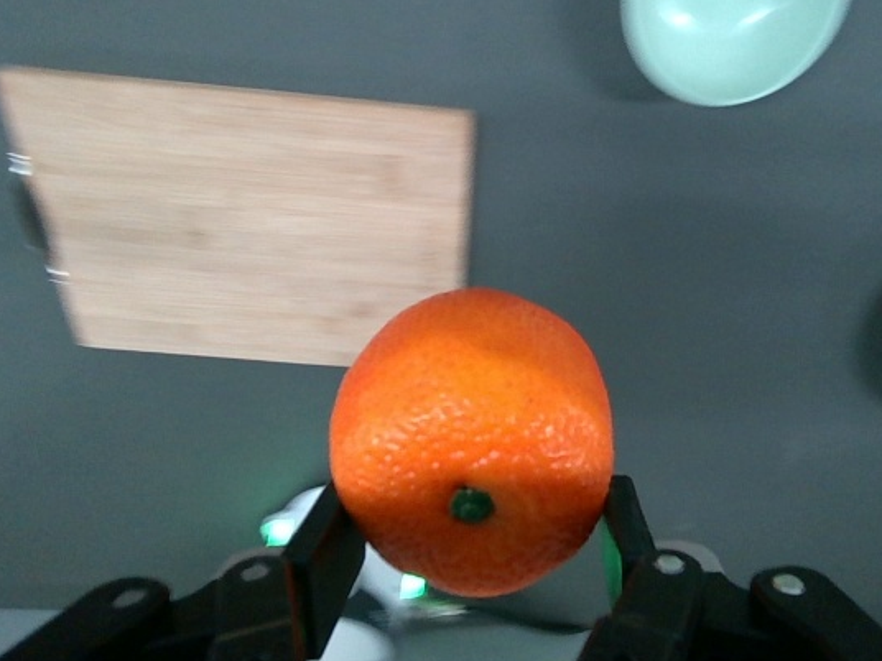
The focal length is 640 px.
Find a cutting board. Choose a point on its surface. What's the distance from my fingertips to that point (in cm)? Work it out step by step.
Where the fingertips would meet: at (481, 533), depth ≈ 16.4 cm
Cutting board: at (226, 221), depth ≈ 50.1 cm
Forward = object depth - fingertip depth = 50.1 - 16.4 = 33.7 cm
Right of the fingertips ≈ -22.3 cm
Down from the fingertips ≈ -11.9 cm
Total distance = √(forward² + right² + down²) = √(33.7² + (-22.3)² + (-11.9)²) = 42.1 cm
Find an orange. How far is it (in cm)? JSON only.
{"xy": [471, 421], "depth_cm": 13.0}
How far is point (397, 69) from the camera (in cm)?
45.6
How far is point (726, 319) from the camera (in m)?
0.573
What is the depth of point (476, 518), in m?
0.131
